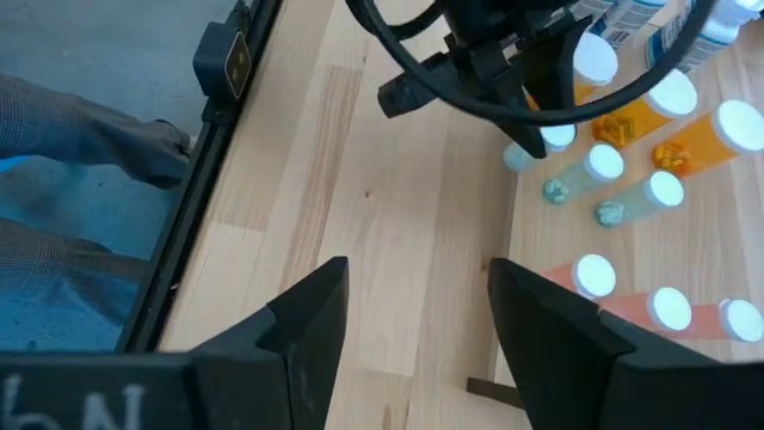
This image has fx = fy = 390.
**Going by the picture from the wrist, should the gripper shift up or shift down to point at the white cap located at (670,308)? Reply in plain English.**
The answer is down.

**How far to go forward till I'm level with the white cap located at (670,308) (centimetres)? Reply in plain English.**
It's 11.2 cm.

**Horizontal and vertical move so the jaws point at the orange bottle located at (666,103) (centimetres)? Reply in plain English.**
Approximately 21.0 cm to the right and 3.3 cm up.

**lateral offset of the white cap located at (670,308) from the gripper fingers (centimetres)? Reply in plain English.**
Close to 17.4 cm to the right.

**How much farther forward along the gripper's axis is the orange bottle located at (666,103) than the fingertips (centimetres)? Reply in plain English.**
21.0 cm forward.

